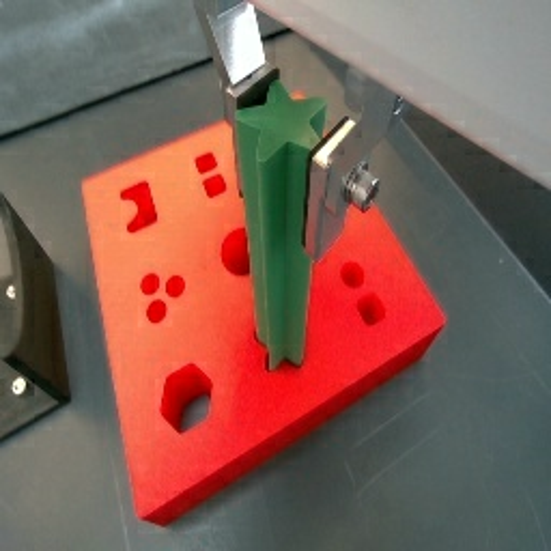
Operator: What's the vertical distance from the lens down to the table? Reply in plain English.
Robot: It's 0.269 m up.
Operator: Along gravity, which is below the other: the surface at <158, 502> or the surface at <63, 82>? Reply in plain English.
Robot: The surface at <63, 82> is lower.
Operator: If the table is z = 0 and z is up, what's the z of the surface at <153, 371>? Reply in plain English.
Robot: Its height is 0.049 m.
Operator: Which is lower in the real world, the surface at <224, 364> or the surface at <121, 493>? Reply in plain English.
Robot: It's the surface at <121, 493>.
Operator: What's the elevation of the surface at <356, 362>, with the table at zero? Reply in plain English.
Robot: Its height is 0.048 m.
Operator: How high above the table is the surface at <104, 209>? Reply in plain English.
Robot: Its height is 0.048 m.
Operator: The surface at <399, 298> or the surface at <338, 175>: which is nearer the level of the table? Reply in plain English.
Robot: It's the surface at <399, 298>.
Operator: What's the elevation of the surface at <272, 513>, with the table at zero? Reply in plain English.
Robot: It's 0.000 m up.
